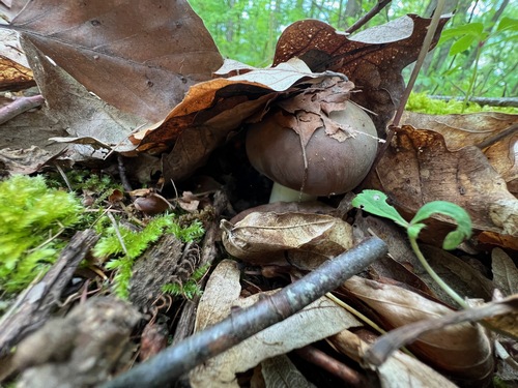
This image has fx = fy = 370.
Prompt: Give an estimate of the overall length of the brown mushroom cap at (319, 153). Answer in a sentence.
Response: It measures roughly 4.7 centimetres.

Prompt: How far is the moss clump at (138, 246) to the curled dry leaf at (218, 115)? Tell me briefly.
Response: Roughly 5.7 centimetres.

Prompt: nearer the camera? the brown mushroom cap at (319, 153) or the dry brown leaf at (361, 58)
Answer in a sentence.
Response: The closer one is the brown mushroom cap.

